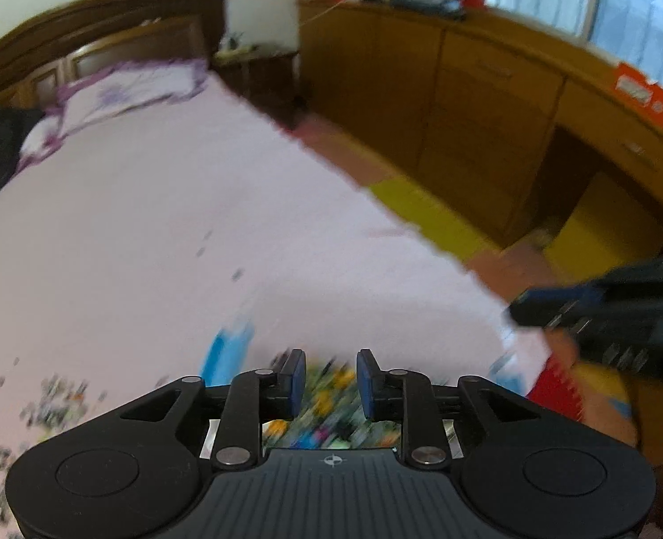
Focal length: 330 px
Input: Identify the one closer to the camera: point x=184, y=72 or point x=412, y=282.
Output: point x=412, y=282
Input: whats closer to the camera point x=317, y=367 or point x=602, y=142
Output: point x=317, y=367
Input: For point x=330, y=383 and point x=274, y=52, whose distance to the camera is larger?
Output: point x=274, y=52
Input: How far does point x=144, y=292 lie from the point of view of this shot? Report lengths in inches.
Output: 18.9 in
